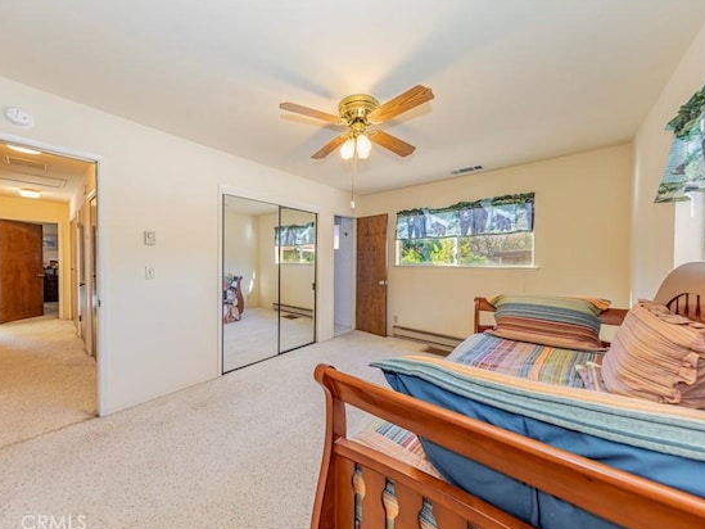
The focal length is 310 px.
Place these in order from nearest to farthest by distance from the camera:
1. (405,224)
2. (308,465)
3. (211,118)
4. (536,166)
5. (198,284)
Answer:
(308,465), (211,118), (198,284), (536,166), (405,224)

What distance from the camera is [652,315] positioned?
4.71 feet

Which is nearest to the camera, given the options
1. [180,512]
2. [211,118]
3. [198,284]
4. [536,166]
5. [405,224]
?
[180,512]

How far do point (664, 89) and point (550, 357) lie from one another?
77.8 inches

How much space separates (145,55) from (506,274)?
4.12m

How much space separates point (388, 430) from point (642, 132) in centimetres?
331

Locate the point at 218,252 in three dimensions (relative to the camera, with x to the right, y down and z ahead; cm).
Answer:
(-146, -13, 321)

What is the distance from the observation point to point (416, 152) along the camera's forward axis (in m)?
3.34

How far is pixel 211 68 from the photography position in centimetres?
183

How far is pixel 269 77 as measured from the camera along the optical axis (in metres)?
1.93

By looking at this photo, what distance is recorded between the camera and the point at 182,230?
2.90m

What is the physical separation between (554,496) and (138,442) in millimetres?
2429

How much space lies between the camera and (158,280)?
270 cm

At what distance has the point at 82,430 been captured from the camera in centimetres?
210

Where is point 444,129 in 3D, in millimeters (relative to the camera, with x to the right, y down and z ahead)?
(797, -1199, 2777)

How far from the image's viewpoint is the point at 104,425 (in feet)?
7.13

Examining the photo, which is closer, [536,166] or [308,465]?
[308,465]

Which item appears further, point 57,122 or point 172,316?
point 172,316

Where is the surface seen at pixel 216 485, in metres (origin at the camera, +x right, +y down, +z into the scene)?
(-0.78, 1.25, 1.69)

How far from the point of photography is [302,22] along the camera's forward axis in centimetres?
151

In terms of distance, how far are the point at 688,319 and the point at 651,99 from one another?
1.92 m

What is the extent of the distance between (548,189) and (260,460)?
4.00 metres

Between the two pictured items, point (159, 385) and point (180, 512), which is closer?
point (180, 512)
